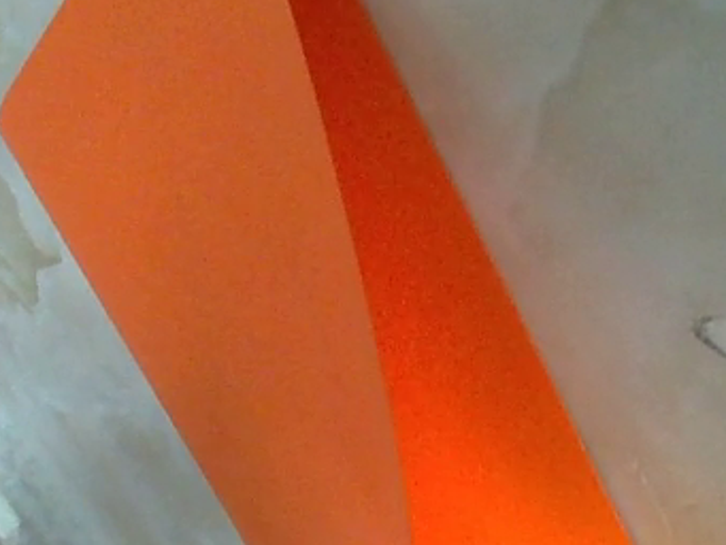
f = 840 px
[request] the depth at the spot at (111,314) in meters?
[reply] 0.158
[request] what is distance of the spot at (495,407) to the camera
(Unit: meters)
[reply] 0.087
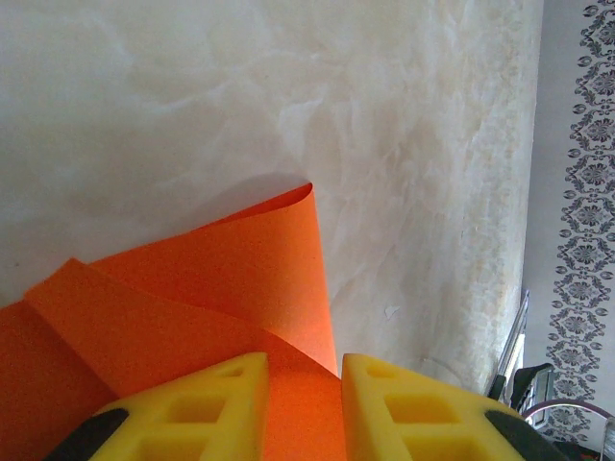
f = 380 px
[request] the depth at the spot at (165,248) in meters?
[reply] 0.075
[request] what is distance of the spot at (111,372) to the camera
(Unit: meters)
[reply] 0.067
